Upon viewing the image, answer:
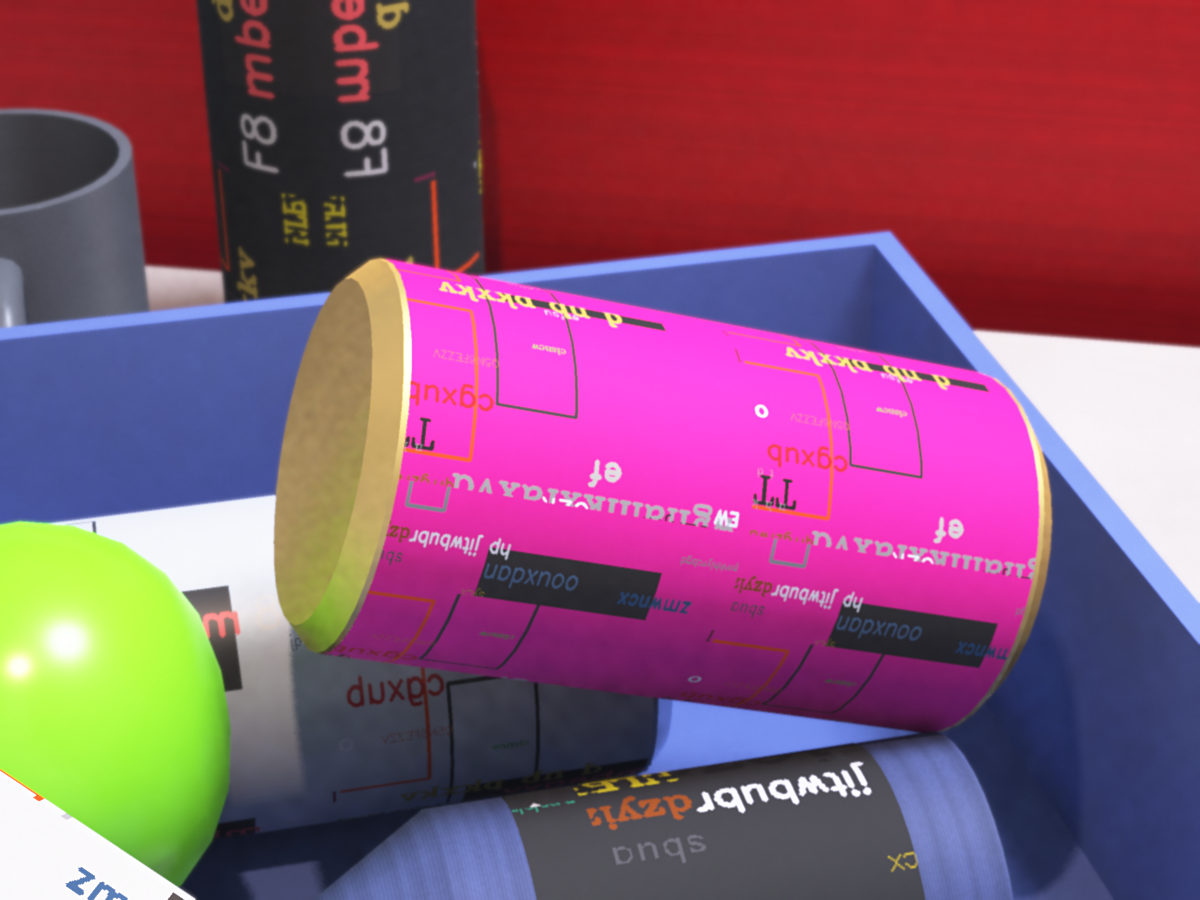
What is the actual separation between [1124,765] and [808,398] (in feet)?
0.355

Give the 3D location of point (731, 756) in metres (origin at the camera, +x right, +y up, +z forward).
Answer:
(0.028, -0.065, 0.505)

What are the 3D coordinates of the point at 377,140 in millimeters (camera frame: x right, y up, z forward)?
(-56, 78, 605)

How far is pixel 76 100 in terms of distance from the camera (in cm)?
73.8

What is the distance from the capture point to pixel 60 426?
0.530 m

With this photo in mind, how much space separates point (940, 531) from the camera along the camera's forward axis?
39.7cm

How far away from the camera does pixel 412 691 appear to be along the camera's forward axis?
1.482 ft

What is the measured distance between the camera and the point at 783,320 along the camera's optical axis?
561 mm

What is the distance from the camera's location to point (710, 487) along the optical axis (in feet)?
1.257

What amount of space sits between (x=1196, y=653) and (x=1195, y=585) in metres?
0.157

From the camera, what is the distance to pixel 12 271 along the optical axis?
553mm

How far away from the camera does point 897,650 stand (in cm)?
40.1

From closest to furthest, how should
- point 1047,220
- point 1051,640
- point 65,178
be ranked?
point 1051,640
point 65,178
point 1047,220

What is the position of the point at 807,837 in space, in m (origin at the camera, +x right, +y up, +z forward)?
(0.034, -0.064, 0.395)

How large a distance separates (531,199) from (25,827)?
46.2cm

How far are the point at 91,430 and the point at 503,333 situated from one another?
0.182m

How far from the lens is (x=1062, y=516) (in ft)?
1.529

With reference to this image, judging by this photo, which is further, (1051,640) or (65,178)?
(65,178)

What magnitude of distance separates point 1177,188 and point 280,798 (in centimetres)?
35.1

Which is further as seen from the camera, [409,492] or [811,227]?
[811,227]

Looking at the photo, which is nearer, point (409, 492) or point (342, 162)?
point (409, 492)

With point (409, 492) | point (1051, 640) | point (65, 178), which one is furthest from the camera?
point (65, 178)

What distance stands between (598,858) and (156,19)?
0.406 m
